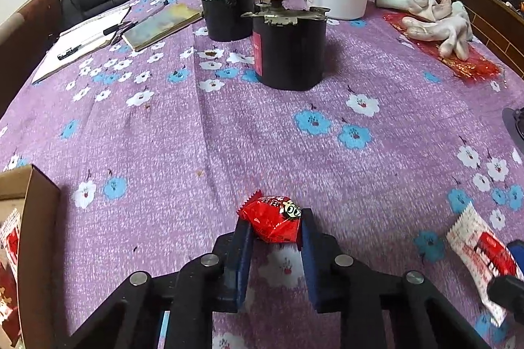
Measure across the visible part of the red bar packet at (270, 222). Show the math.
True span ≈ 2.4 cm
Edge pixels: (258, 235), (292, 201)
Span in pixels = √((292 − 258)² + (235 − 201)²) = 48 px
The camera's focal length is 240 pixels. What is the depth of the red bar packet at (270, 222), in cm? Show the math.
Distance from the camera = focal length × true span ÷ span in pixels = 240 × 2.4 ÷ 48 = 12.0 cm
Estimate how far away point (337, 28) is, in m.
0.254
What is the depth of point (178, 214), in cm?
12.9
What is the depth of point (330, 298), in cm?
6.5
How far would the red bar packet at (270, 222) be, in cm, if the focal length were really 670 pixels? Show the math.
Distance from the camera = focal length × true span ÷ span in pixels = 670 × 2.4 ÷ 48 = 33.5 cm
